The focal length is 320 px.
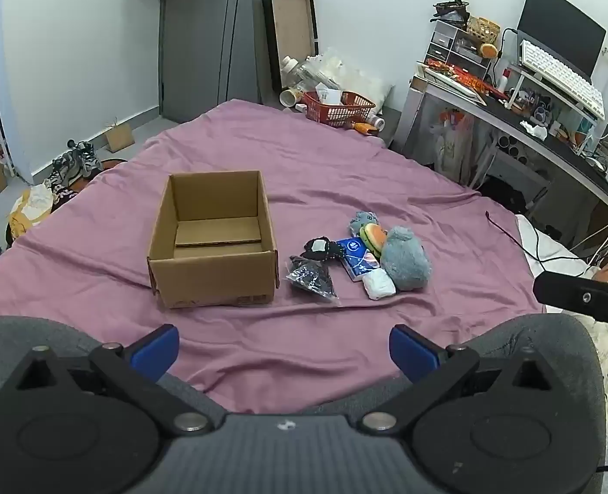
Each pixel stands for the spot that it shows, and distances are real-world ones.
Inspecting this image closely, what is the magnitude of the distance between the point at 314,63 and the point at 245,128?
1.724ft

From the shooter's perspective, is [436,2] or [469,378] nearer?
[469,378]

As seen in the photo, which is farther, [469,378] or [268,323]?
[268,323]

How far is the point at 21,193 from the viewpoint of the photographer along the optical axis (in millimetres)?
1098

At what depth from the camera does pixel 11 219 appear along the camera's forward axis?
85.2 cm

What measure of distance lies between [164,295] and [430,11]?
127.2 cm

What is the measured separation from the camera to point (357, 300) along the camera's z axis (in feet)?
1.556

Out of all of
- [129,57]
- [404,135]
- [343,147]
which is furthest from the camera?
[129,57]

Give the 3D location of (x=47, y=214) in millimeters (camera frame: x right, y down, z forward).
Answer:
(-912, -121, 882)

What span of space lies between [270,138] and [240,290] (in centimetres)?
50.0

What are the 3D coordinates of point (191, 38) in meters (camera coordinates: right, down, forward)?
(-0.585, -1.121, 1.391)

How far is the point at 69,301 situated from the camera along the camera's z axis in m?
0.394

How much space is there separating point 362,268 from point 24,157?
157.4cm

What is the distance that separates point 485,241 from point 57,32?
5.812 ft

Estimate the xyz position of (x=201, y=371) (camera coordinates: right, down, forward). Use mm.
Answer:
(-122, 151, 357)

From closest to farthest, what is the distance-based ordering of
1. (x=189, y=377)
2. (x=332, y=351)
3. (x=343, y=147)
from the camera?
(x=189, y=377), (x=332, y=351), (x=343, y=147)

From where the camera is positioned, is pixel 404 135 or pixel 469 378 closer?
pixel 469 378

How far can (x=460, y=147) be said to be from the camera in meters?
1.048

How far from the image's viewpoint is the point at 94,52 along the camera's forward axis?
3.659 feet

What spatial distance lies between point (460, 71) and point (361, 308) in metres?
0.919

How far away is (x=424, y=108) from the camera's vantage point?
1.193 m

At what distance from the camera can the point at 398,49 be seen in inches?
42.34

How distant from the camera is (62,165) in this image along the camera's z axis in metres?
1.141
